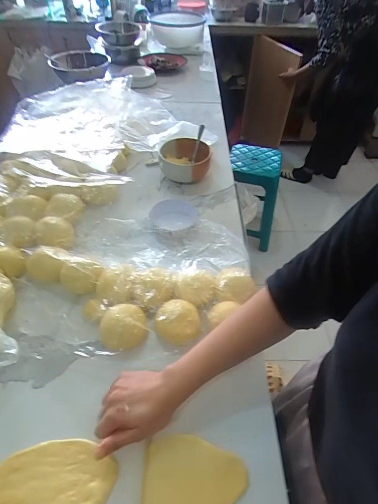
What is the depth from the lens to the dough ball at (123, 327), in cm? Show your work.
Edges: (99, 329), (148, 329)
Real size across the view ≈ 7.6 cm
Apparent size = 148 − 99 = 49 px
Focal length ≈ 310 px
Depth = focal length × real size ÷ apparent size = 310 × 7.6 ÷ 49 = 48.1 cm
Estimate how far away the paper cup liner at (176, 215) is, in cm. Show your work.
Edges: (149, 217), (198, 212)
Real size across the view ≈ 10.7 cm
Apparent size = √((198 − 149)² + (217 − 212)²) = 49 px
Depth = focal length × real size ÷ apparent size = 310 × 10.7 ÷ 49 = 67.7 cm
